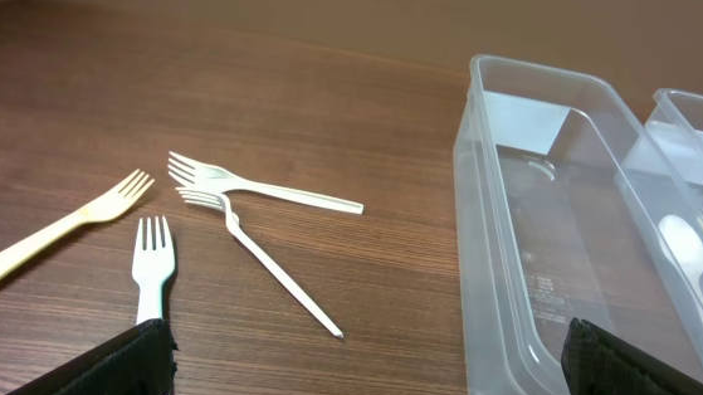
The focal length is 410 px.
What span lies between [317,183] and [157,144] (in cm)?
15.2

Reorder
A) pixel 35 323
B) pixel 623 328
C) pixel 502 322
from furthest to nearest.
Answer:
pixel 623 328 > pixel 35 323 > pixel 502 322

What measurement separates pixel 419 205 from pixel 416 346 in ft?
0.439

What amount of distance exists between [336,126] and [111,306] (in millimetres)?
265

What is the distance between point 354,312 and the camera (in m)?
0.270

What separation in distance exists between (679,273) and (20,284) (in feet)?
1.373

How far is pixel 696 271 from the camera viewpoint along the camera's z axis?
25.1 cm

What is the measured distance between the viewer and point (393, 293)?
0.284 m

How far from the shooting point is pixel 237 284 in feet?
0.906

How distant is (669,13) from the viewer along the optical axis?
49.9 cm

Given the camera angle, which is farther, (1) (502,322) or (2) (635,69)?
(2) (635,69)

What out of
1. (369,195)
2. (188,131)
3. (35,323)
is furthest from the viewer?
(188,131)

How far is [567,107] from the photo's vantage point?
1.261ft

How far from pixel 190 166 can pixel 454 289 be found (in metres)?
0.242

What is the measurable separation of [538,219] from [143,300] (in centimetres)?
31.8

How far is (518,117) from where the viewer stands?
0.399 m

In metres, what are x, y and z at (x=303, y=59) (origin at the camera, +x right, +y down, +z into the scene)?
(-0.063, -0.183, 0.546)

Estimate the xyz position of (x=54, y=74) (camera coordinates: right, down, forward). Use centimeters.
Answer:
(-31.6, -13.1, 44.6)

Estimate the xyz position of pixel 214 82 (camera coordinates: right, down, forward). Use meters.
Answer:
(-0.157, -0.132, 0.474)

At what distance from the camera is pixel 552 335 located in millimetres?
272

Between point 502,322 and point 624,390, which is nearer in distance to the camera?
point 624,390

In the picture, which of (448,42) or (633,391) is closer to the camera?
(633,391)

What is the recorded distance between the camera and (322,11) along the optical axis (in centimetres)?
56.1
